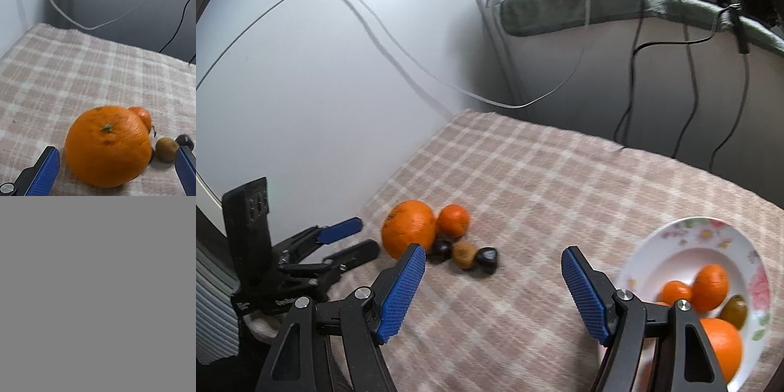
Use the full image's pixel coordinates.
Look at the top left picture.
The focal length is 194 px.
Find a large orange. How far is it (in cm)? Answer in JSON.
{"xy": [107, 145], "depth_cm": 14.0}
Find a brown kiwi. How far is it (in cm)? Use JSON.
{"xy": [166, 149], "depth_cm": 19.6}
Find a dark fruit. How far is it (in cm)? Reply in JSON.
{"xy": [185, 141], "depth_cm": 21.0}
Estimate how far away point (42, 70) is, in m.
0.260
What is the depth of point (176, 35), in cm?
49.1
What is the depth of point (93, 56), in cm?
31.4
